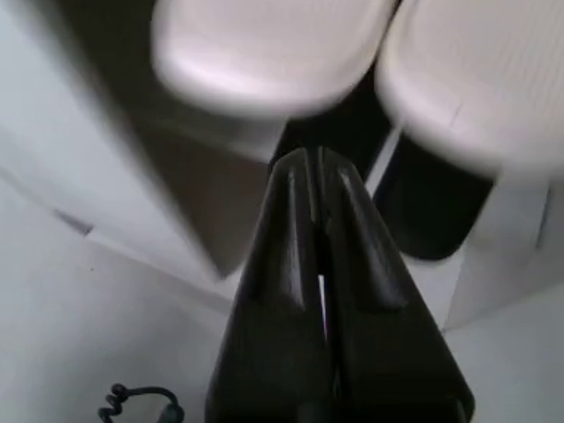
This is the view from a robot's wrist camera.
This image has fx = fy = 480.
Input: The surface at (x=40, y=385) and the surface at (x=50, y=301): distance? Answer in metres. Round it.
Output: About 0.13 m
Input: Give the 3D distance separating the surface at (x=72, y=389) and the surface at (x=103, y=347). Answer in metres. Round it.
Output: About 0.07 m
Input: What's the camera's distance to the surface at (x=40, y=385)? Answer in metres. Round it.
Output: About 0.73 m
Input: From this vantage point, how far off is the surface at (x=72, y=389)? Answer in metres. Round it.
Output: About 0.72 m
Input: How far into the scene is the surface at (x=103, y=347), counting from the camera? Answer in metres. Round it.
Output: About 0.74 m
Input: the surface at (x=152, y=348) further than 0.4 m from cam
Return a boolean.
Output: True
